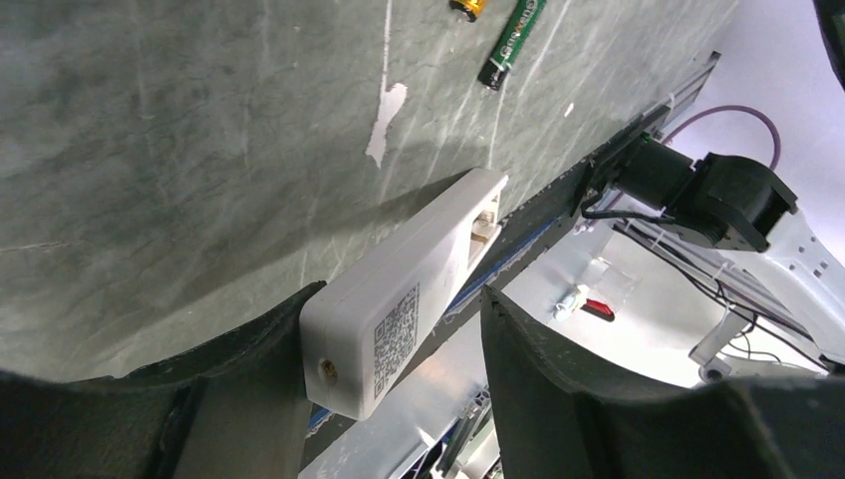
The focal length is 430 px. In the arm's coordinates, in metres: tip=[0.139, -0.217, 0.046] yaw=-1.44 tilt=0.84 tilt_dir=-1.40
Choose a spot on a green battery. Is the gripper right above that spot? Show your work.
Green battery: pixel (494, 64)
Going straight down, the gripper lands at: (403, 292)
Gap right in the picture: about 0.089 m
Gap up in the picture: about 0.039 m
Picture right, in the arm's axes = (cos(yaw), sin(yaw)) = (cos(-1.44), sin(-1.44)) = (0.130, -0.991)
Picture up, in the arm's axes = (-sin(yaw), cos(yaw)) = (0.991, 0.130)
Move = gap right * picture right + gap up * picture up = 0.089 * (0.130, -0.991) + 0.039 * (0.991, 0.130) = (0.050, -0.083) m
Target = tip + move = (0.139, -0.217) + (0.050, -0.083) = (0.189, -0.300) m
Distance to move = sqrt(0.050^2 + (-0.083)^2) = 0.097 m
Lined up (within 0.02 m)? 0.097 >= 0.02, so no
